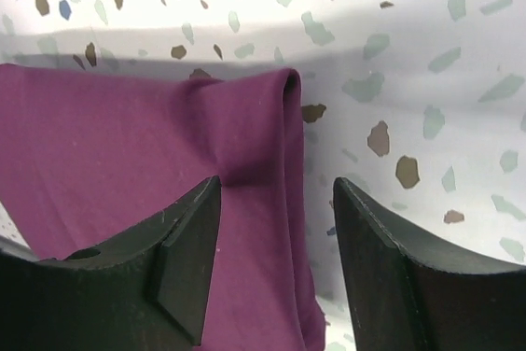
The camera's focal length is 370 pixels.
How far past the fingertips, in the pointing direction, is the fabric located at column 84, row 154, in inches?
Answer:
1.9 in
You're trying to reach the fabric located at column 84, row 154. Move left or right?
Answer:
Left
